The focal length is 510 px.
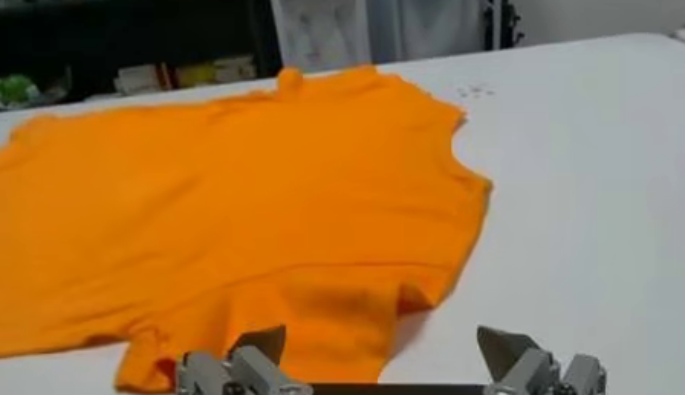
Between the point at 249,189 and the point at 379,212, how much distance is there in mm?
126

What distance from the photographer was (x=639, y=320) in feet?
0.831

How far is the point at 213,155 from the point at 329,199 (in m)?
0.170

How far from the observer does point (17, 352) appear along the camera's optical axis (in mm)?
294

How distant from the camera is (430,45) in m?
2.005

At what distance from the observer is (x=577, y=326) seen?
0.256m

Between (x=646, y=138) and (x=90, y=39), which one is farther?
(x=90, y=39)

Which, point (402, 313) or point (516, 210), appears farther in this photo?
point (516, 210)

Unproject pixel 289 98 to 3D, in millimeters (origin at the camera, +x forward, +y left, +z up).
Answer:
(632, 64, 120)

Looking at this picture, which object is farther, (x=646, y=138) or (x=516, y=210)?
(x=646, y=138)

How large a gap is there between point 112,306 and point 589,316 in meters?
0.281

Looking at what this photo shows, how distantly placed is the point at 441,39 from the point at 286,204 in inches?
69.37

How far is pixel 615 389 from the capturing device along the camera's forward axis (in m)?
0.221

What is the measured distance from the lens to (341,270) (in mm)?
306

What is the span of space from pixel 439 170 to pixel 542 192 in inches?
3.25

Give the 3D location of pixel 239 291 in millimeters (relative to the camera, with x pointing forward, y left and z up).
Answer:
(302, 61, -56)

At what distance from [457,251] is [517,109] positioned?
0.859ft

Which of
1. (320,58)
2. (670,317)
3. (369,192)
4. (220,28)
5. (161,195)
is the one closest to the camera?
(670,317)

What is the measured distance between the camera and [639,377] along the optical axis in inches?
8.84

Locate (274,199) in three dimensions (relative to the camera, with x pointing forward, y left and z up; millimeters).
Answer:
(415, 55, -2)

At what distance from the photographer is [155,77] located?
6.487ft

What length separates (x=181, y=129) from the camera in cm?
58.8

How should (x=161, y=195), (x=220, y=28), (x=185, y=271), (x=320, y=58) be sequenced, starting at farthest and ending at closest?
1. (x=220, y=28)
2. (x=320, y=58)
3. (x=161, y=195)
4. (x=185, y=271)
